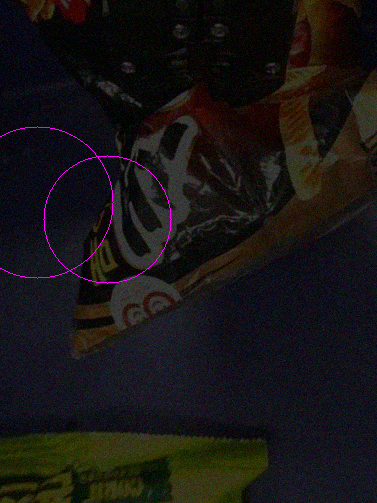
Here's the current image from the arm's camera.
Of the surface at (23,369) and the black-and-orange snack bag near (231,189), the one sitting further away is the surface at (23,369).
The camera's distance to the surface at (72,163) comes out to two hundred sixty millimetres.
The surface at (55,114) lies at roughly two hundred seventy-four millimetres from the camera.
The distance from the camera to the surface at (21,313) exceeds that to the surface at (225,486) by sixty-one millimetres.
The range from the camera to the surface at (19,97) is two hundred eighty-four millimetres.
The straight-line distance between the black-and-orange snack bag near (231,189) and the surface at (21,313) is one hundred forty-seven millimetres.
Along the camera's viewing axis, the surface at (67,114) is two hundred seventy-two millimetres out.
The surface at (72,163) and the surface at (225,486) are one hundred seventy-three millimetres apart.
